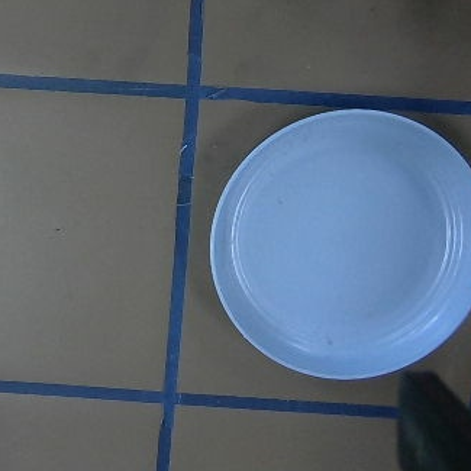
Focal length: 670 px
Is the end effector's horizontal position to the right of the blue plate at (352, 242)?
(a) No
(b) Yes
Answer: (a)
Would a 29 in forward shift leave the gripper's fingertips beyond the blue plate at (352, 242)?
(a) No
(b) Yes
Answer: (b)
